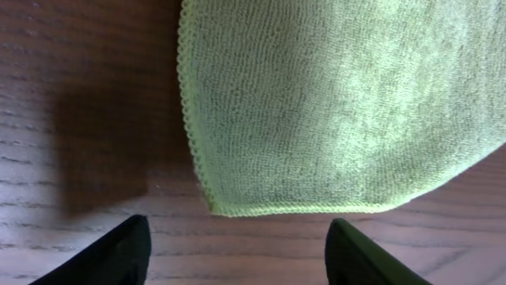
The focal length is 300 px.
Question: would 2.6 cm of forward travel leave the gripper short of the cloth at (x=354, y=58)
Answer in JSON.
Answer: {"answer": true}

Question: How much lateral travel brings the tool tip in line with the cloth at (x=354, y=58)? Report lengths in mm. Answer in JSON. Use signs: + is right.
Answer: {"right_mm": 54}

